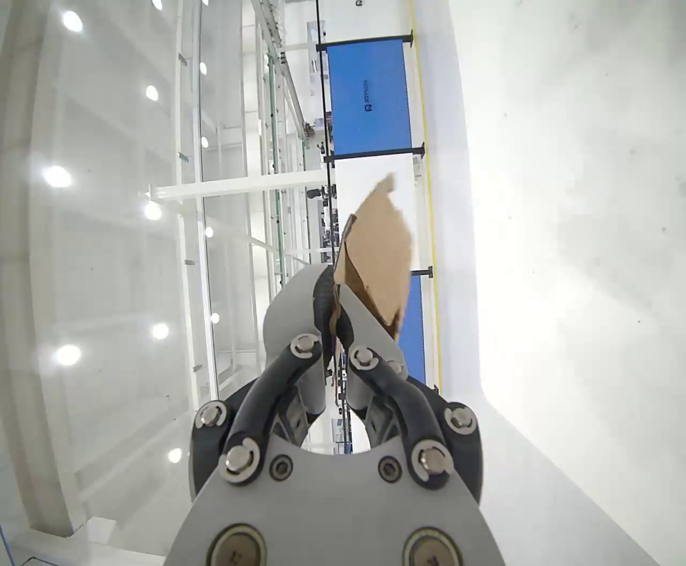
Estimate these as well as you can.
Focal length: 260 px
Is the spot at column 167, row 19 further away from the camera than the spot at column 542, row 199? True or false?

true

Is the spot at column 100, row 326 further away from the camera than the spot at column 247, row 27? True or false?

false

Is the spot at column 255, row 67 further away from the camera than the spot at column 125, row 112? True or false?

true

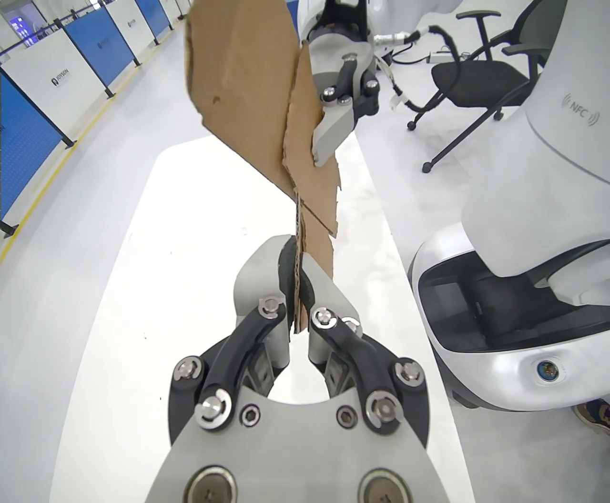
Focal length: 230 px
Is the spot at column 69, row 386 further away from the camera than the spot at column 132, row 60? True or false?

false

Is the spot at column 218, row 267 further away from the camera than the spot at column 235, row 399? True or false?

true

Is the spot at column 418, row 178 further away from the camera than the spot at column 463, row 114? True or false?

false

